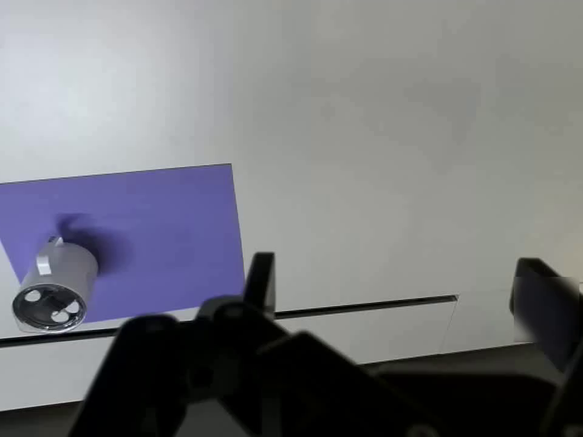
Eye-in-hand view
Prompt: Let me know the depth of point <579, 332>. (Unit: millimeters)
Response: ~120 mm.

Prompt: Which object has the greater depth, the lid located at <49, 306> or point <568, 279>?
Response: Point <568, 279>.

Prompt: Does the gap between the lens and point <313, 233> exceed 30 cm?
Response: Yep.

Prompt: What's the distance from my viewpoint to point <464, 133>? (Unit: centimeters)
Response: ~69.1 cm.

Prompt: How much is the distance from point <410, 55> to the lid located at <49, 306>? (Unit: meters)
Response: ~0.589 m.

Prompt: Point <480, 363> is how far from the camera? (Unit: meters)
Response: ~0.987 m.

